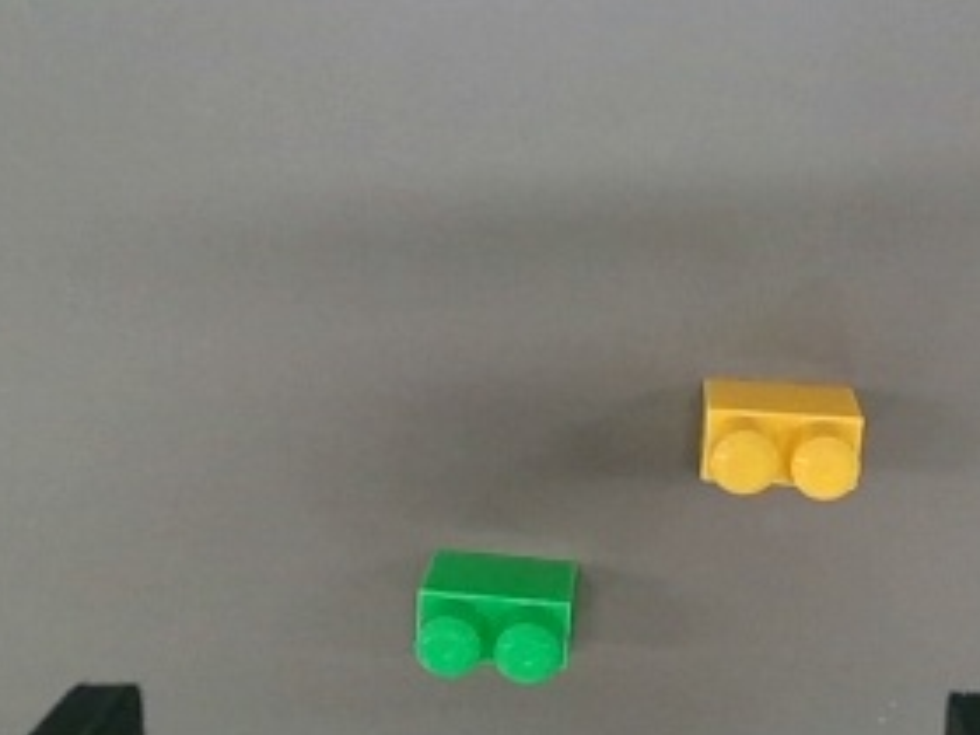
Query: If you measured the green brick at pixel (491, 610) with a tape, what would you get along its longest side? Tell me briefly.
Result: That's around 6.4 cm.
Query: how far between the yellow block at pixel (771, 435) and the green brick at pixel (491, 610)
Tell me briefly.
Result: Somewhere around 13.6 cm.
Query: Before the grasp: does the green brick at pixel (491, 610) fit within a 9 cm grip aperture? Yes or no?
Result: Yes
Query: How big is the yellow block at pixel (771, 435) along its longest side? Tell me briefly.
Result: I make the yellow block at pixel (771, 435) about 6.2 cm.
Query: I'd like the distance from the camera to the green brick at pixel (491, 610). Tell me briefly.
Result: I'd estimate 55.0 cm.
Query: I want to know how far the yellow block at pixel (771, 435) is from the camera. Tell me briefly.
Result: Somewhere near 53.1 cm.
